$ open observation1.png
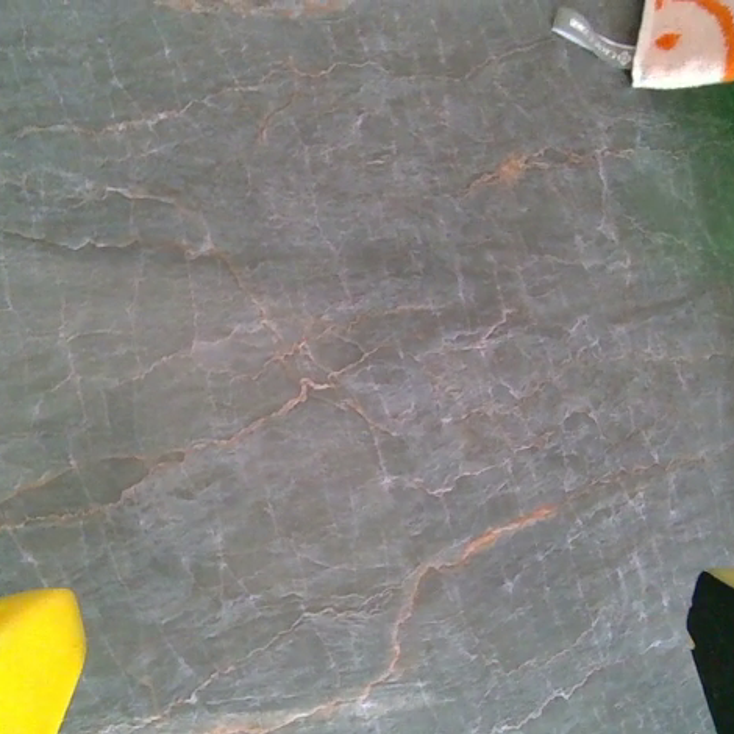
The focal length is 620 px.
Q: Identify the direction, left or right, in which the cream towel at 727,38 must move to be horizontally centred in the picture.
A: left
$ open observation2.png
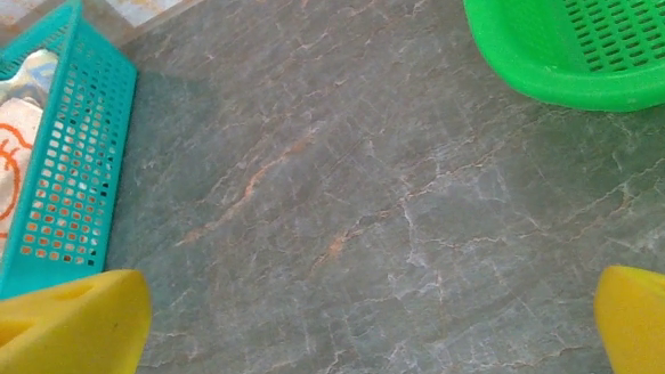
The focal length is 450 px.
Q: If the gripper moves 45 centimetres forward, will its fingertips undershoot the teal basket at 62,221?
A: nope
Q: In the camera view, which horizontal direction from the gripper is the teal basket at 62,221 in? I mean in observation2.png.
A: left
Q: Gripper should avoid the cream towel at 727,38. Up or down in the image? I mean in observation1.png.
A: down
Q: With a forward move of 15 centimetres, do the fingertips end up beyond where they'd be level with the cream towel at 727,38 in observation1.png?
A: nope
